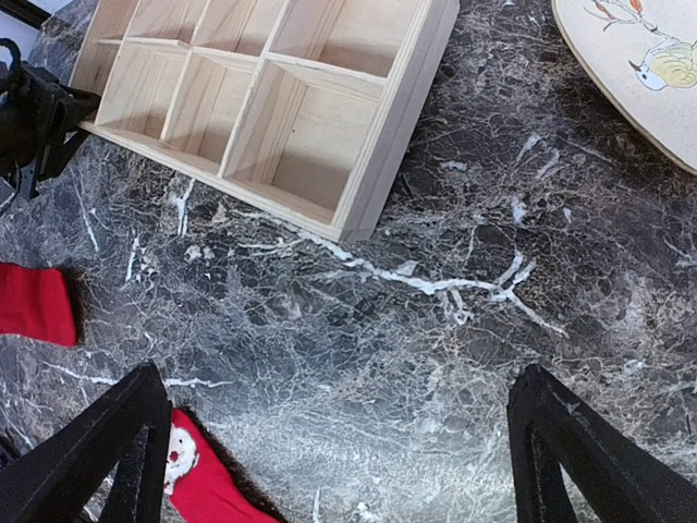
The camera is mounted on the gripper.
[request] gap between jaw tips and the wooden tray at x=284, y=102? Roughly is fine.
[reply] roughly 19 cm
